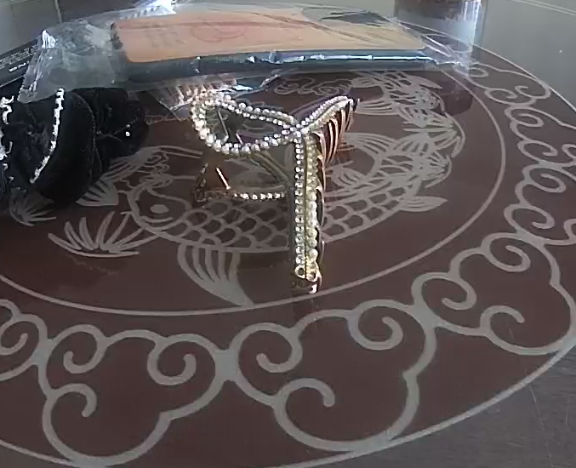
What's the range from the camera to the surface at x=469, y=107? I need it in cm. 24.1 cm.
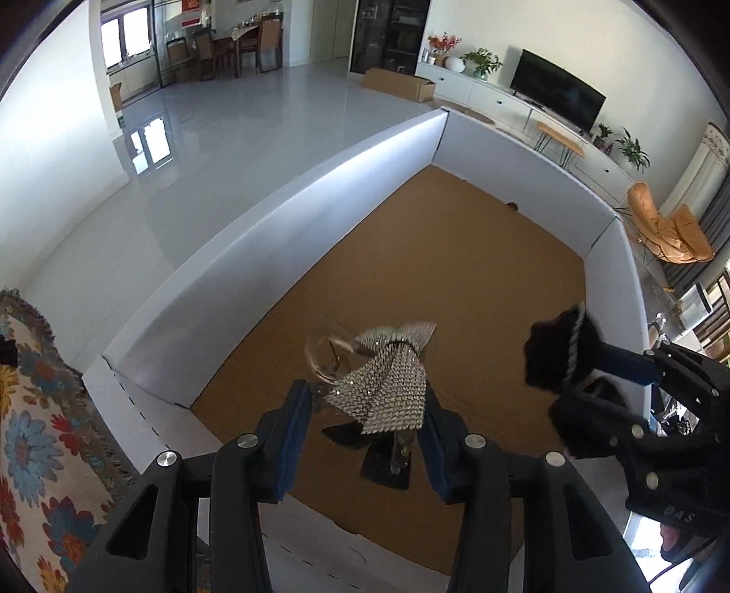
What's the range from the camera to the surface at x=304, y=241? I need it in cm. 22.5 cm.
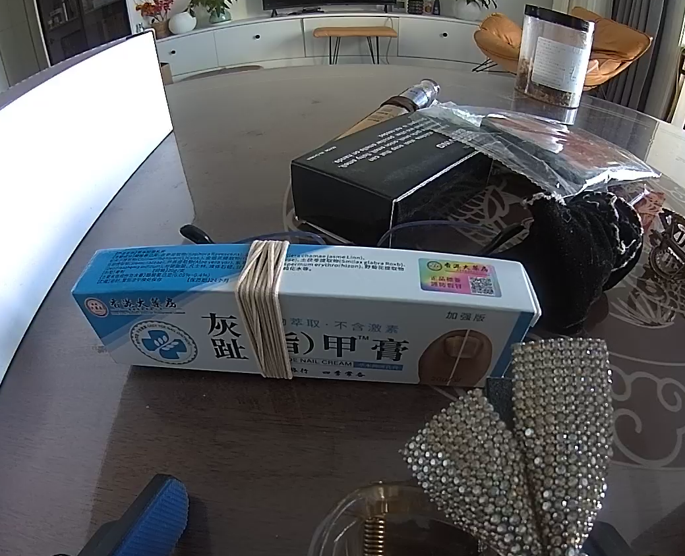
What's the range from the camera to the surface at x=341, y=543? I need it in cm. 9.5 cm.
